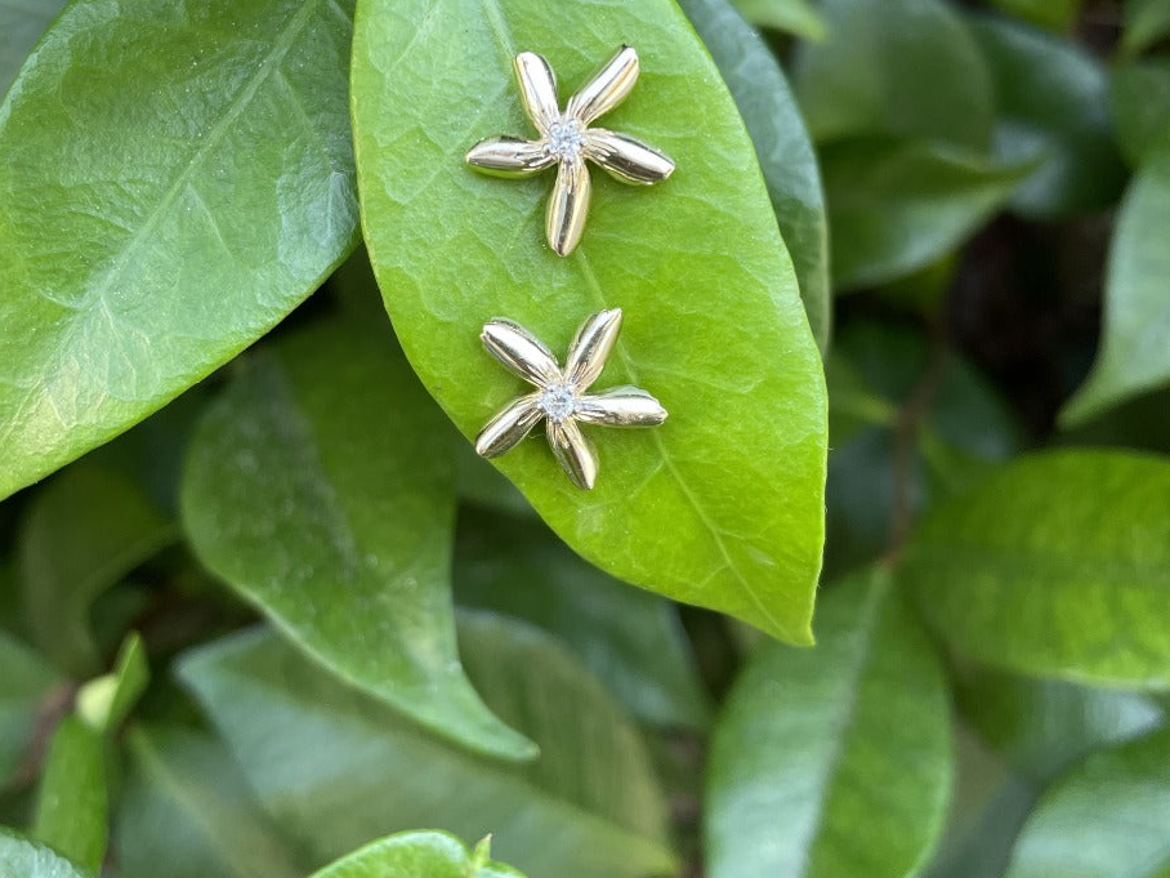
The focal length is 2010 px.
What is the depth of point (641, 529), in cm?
10.7
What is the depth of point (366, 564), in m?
0.132
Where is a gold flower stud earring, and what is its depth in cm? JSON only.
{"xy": [574, 142], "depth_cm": 10.0}
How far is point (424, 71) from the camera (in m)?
0.103
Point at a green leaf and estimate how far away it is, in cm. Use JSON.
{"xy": [626, 258], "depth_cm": 10.4}
